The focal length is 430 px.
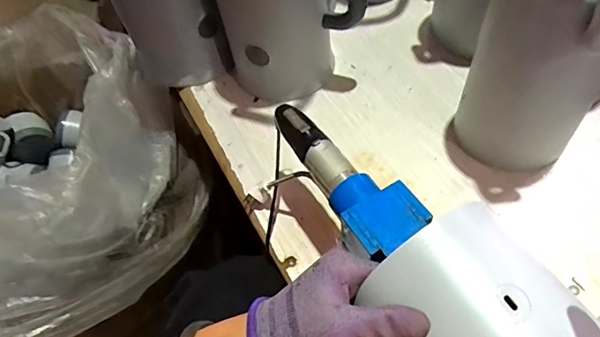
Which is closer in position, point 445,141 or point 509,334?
point 509,334

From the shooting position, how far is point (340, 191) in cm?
43.0

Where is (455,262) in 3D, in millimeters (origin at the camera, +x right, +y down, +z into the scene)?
(106, 64, 282)

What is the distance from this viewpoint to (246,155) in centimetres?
67.8

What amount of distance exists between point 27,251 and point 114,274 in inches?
4.77

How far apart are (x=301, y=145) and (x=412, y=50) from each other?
1.283 ft

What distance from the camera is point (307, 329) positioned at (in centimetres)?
29.9

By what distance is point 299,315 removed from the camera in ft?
0.999

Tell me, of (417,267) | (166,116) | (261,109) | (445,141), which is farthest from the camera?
(166,116)

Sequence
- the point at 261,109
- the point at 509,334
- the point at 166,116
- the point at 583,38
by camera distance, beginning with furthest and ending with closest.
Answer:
the point at 166,116
the point at 261,109
the point at 583,38
the point at 509,334

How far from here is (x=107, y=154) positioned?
695mm

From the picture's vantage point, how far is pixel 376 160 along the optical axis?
2.099 ft

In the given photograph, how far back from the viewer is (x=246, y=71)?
78.5cm

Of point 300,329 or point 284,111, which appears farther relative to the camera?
point 284,111

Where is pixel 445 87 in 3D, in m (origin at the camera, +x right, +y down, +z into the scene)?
(0.240, -0.134, 0.697)

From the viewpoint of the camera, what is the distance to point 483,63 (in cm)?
53.3

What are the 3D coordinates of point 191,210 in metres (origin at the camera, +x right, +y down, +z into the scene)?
(-0.200, 0.079, 0.839)

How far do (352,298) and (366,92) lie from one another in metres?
0.468

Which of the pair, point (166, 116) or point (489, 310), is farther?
point (166, 116)

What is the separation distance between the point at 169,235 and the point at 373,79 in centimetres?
44.3

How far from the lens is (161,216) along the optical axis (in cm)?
76.7

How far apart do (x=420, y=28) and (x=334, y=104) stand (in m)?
0.247

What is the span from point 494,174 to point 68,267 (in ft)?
2.083
